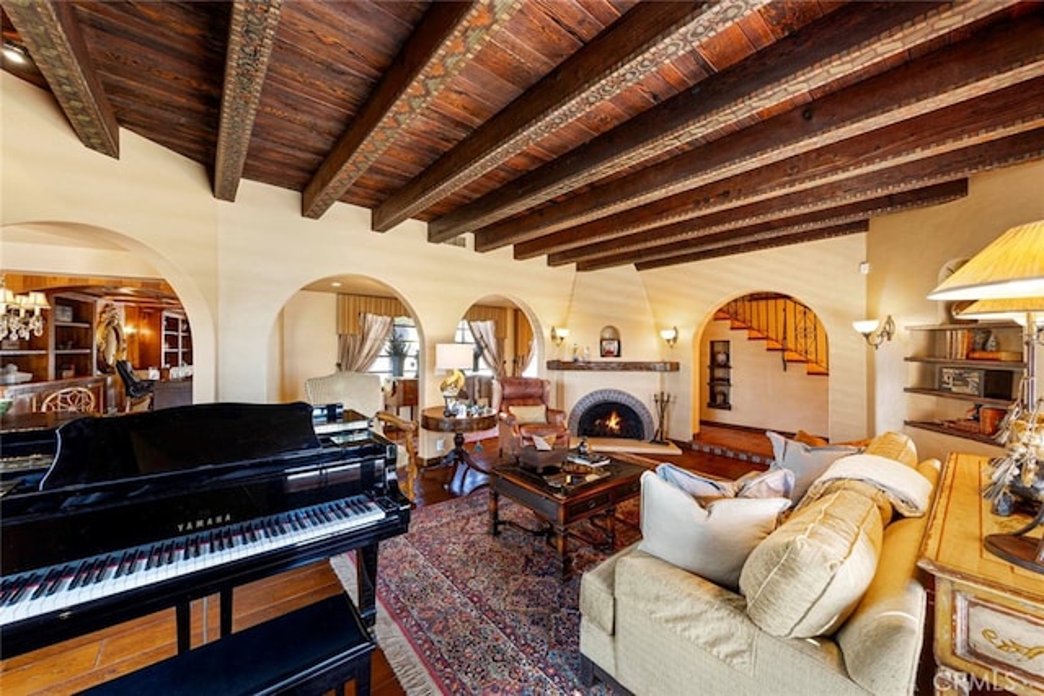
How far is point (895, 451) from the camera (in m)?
2.289
